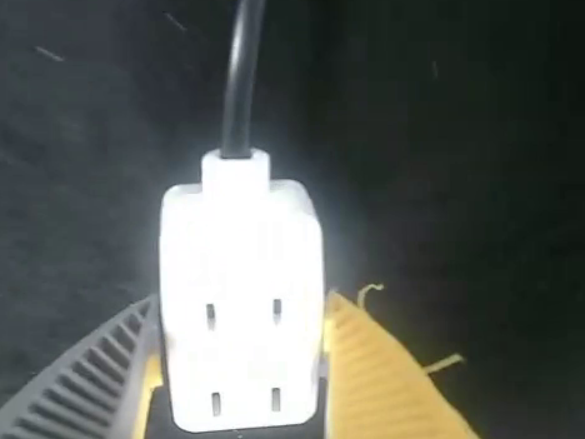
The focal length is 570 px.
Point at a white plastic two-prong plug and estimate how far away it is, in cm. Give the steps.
Location: (240, 244)
Opposite edges: (160, 292), (322, 287)
Span in pixels = sqrt((322 - 160)^2 + (292 - 287)^2) = 162 px
True span: about 3.4 cm
Depth = focal length * true span / span in pixels = 570 * 3.4 / 162 = 12.0 cm
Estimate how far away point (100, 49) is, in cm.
12.6
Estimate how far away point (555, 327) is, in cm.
16.8
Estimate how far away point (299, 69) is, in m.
0.129
